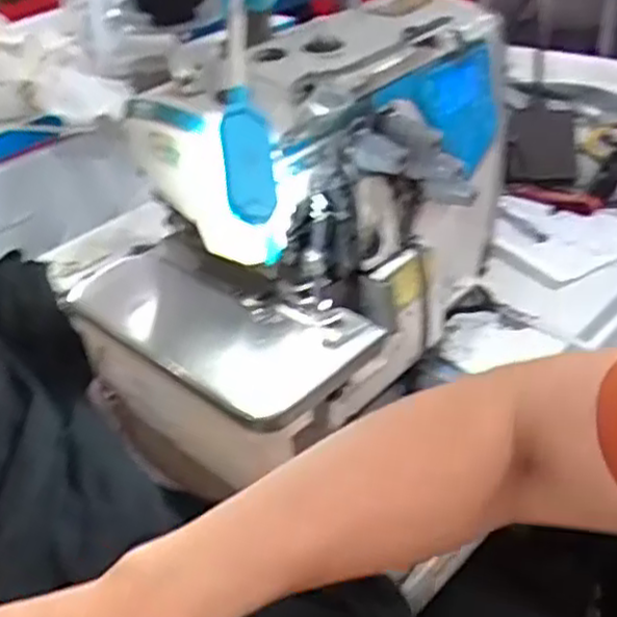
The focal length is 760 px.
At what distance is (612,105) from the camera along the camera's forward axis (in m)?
1.004

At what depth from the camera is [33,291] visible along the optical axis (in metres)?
0.723

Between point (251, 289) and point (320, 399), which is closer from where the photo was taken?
point (320, 399)

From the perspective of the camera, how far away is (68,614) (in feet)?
1.021

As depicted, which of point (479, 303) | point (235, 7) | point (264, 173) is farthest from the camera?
point (479, 303)

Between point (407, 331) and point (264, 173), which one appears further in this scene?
point (407, 331)

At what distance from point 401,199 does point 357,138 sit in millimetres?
88

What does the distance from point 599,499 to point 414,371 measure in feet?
0.882

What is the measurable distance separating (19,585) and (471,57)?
48.6cm

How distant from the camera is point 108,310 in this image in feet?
1.735

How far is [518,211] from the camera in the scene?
0.808m

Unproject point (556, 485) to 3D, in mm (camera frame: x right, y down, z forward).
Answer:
(117, 83, 362)

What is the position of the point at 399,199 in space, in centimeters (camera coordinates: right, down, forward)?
(6.6, -8.0, 57.2)

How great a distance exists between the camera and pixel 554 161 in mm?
1012

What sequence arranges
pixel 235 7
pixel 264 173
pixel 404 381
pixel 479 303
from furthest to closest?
1. pixel 479 303
2. pixel 404 381
3. pixel 235 7
4. pixel 264 173

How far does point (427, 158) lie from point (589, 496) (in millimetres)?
254

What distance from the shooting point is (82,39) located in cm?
120.8

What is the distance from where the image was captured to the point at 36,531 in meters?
0.464

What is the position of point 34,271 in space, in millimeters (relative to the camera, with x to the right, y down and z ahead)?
(-277, -38, 767)

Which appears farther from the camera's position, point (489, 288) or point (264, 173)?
point (489, 288)

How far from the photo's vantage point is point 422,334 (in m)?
0.614

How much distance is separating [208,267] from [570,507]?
309 mm

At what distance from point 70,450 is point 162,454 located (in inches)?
2.84
